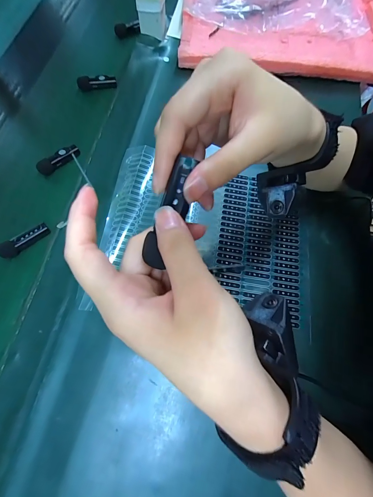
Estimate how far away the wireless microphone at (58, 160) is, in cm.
36.0
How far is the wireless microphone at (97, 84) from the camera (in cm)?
41.9
